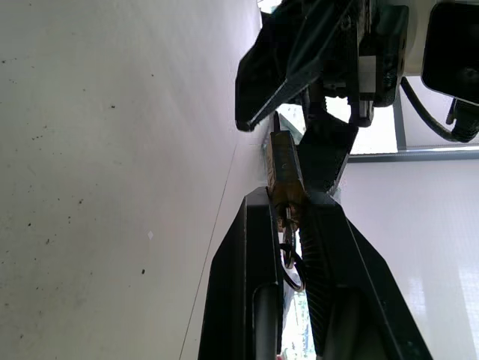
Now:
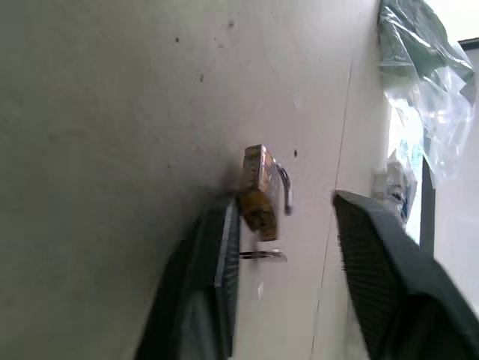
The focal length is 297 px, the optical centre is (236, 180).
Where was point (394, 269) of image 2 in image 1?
on the gripper
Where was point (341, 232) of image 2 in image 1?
on the gripper
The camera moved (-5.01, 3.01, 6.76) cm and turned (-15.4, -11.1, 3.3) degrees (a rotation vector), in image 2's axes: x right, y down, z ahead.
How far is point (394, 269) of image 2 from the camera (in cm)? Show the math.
Same point in image 1: it moves with the camera, so can't triangulate
Depth ~ 6.0 cm
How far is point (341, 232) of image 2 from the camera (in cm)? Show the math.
Same point in image 1: it moves with the camera, so can't triangulate
Depth ~ 9.8 cm
